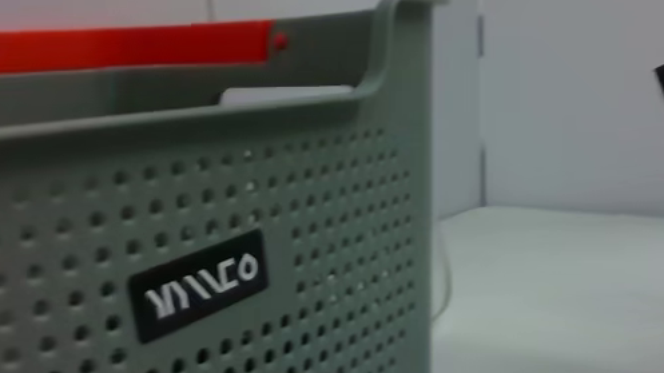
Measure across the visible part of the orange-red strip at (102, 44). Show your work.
True size ≈ 2.2 cm
Edge pixels: (102, 29), (104, 67)
Apparent size = √((104 - 102)² + (67 - 29)²) = 38 px
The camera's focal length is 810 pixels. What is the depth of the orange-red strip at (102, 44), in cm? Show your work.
Distance from the camera = focal length · true size / apparent size = 810 · 2.2 / 38 = 46.9 cm
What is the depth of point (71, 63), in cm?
49.0
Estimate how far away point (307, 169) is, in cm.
29.8
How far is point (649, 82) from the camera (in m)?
0.806
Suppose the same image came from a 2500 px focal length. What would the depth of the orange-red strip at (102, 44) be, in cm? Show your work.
Distance from the camera = focal length · true size / apparent size = 2500 · 2.2 / 38 = 144.7 cm
